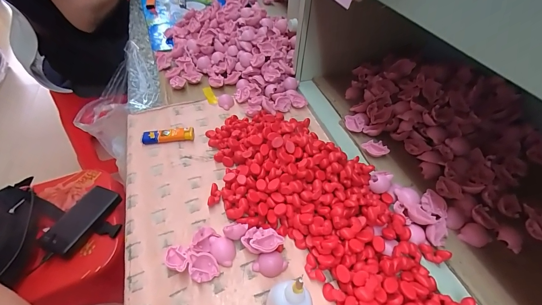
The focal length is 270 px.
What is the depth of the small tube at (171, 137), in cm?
43.0
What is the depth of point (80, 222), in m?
0.567
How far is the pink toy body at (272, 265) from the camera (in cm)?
30.1
